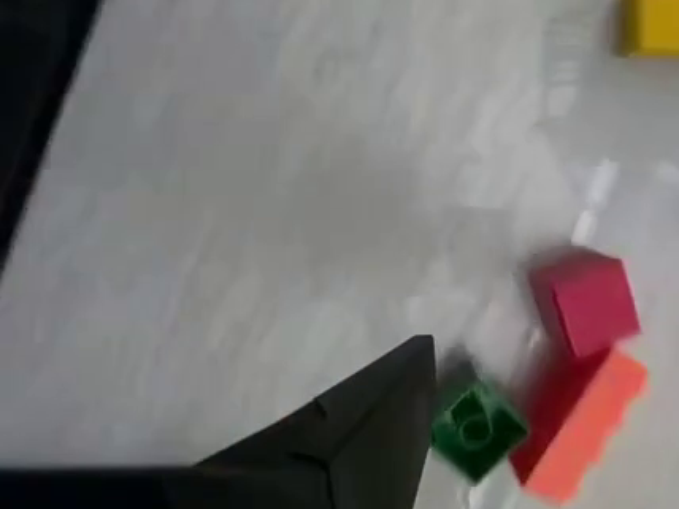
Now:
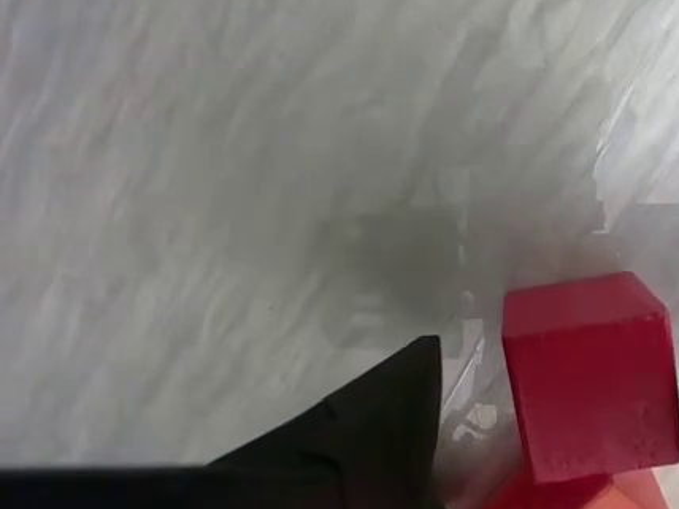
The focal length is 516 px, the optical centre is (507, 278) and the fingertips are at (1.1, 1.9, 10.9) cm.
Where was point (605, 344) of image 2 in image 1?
[601, 287]
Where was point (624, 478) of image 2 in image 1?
[617, 346]
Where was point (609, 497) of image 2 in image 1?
[612, 357]
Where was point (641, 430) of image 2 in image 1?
[623, 323]
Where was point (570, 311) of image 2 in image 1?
[581, 276]
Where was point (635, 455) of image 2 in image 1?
[621, 336]
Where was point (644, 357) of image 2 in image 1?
[619, 293]
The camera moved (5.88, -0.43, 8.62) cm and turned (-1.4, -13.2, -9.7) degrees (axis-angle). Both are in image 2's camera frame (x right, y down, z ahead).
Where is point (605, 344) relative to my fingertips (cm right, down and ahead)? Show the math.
Same point in image 1: (601, 287)
Lens distortion: small
Corrected for the turn = (601, 287) rotated by (1.4, 13.2, 9.7) degrees = (729, 302)
Disparity in x = 729 − 605 = 124 px
Pixels from centre = 729 − 507 = 222 px
Depth = (focal length × move right − pixels from centre × move ahead) ÷ disparity = (516 × 5.88 − 222 × 8.62) ÷ 124 = (3034.08 − 1913.64) ÷ 124 = 1120.44 ÷ 124 = 9.0 cm
Right of the camera = (x − centre x) × depth ÷ focal length = (605 − 507) × 9.0 ÷ 516 = 1.7 cm
Down from the camera = (y − centre y) × depth ÷ focal length = (344 − 278) × 9.0 ÷ 516 = 1.2 cm
From the fingertips = (right, down, depth) − fingertips = (1.7, 1.2, 9.0) − (1.1, 1.9, 10.9) = (0.6, -0.7, -1.9) cm
Between the fingers? maybe
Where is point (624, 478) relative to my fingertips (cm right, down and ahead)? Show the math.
Same point in image 1: (617, 346)
Lens distortion: small
Corrected for the turn = (617, 346) rotated by (1.4, 13.2, 9.7) degrees = (735, 367)
Disparity in x = 735 − 624 = 111 px
Pixels from centre = 735 − 507 = 228 px
Depth = (focal length × move right − pixels from centre × move ahead) ÷ disparity = (516 × 5.88 − 228 × 8.62) ÷ 111 = (3034.08 − 1965.36) ÷ 111 = 1068.72 ÷ 111 = 9.6 cm
Right of the camera = (x − centre x) × depth ÷ focal length = (624 − 507) × 9.6 ÷ 516 = 2.2 cm
Down from the camera = (y − centre y) × depth ÷ focal length = (478 − 278) × 9.6 ÷ 516 = 3.7 cm
From the fingertips = (right, down, depth) − fingertips = (2.2, 3.7, 9.6) − (1.1, 1.9, 10.9) = (1.1, 1.8, -1.3) cm
Between the fingers? maybe
